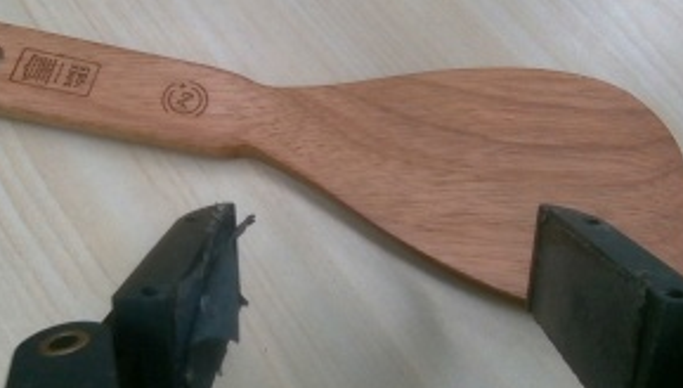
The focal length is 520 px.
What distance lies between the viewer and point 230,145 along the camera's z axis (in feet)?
0.443

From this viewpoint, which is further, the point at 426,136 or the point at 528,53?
the point at 528,53

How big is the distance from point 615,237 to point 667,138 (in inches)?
3.75

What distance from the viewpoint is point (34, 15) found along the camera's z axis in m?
0.147

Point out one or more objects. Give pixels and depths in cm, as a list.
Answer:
- wooden spatula [334, 133]: 14.0 cm

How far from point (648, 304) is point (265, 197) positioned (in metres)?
0.093

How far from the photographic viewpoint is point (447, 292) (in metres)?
0.135

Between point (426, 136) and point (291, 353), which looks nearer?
point (291, 353)

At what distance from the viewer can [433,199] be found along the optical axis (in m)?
0.138

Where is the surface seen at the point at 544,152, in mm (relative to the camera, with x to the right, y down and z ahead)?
(59, -12, 149)

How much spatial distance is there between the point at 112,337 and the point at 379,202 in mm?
83

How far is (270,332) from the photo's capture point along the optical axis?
0.409ft

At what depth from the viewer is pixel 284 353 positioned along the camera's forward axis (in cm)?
12.3

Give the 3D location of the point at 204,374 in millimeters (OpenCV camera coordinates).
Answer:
(-20, 27, 76)

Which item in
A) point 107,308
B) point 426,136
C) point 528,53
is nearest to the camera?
point 107,308

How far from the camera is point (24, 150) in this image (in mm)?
132

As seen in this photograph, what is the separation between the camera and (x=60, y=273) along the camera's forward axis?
12.2 centimetres
